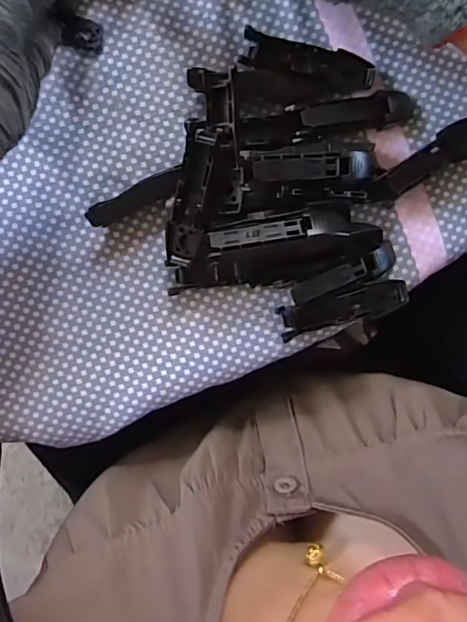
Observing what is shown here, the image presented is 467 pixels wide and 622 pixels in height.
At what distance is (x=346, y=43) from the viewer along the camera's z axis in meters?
0.25

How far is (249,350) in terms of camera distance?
26.8cm

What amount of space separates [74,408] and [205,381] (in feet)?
0.23

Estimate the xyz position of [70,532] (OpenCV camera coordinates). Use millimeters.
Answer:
(-83, 111, 264)

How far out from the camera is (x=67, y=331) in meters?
0.26

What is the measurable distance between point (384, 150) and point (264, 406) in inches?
6.82

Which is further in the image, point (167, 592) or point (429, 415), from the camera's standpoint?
point (429, 415)

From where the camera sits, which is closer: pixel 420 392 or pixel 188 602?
pixel 188 602

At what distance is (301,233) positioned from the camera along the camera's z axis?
8.94 inches

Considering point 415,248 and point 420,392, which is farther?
point 420,392

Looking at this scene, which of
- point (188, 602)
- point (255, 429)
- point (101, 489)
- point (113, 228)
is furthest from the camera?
point (255, 429)

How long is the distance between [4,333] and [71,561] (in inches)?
4.62

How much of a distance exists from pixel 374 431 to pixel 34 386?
0.618 ft

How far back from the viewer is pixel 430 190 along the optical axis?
10.21 inches

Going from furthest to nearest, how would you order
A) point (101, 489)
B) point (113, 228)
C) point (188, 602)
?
point (101, 489) > point (113, 228) > point (188, 602)

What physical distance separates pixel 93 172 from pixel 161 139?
0.130 feet

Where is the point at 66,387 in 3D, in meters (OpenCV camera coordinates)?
(-0.089, 0.039, 0.266)

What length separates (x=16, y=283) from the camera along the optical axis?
25.8cm

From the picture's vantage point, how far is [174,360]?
26.6 cm

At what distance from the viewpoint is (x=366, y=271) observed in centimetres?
25.3

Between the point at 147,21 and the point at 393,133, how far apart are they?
0.14m

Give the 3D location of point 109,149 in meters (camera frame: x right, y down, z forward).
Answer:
(-0.065, -0.085, 0.249)

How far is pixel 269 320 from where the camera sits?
0.27 m
